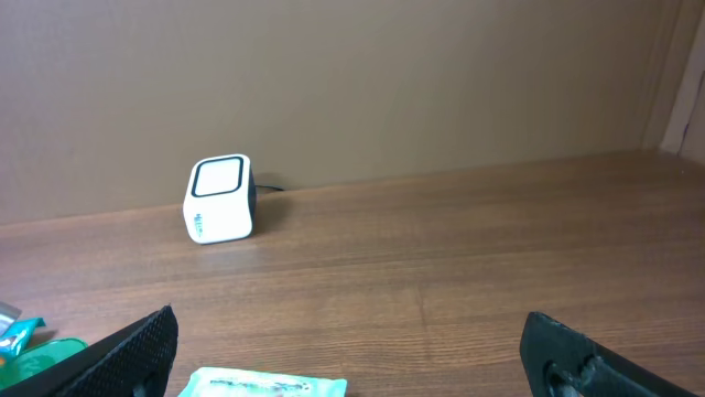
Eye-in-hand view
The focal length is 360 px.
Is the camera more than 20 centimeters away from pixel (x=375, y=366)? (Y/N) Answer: Y
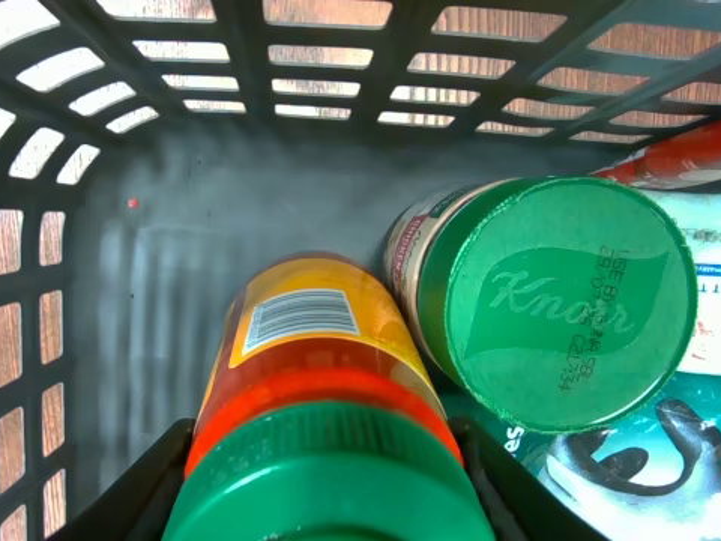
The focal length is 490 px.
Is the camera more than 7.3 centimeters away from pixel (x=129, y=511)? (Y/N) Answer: N
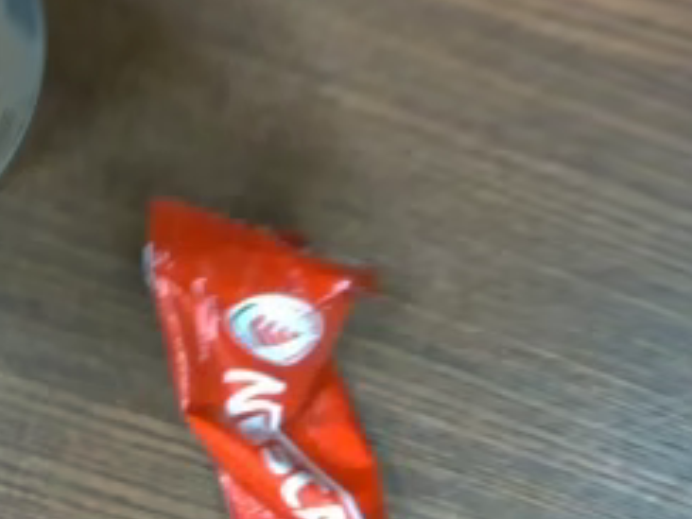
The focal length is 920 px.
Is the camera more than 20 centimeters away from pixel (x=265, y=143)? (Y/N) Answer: N
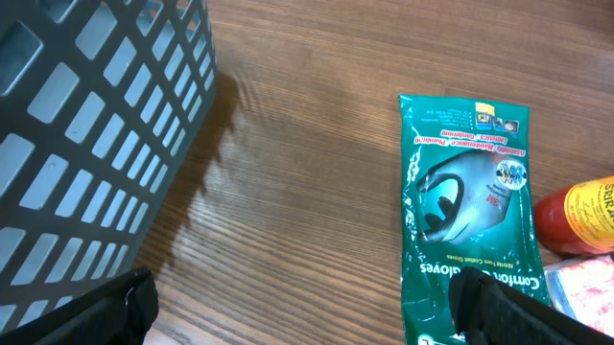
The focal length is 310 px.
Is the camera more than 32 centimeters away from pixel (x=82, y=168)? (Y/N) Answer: N
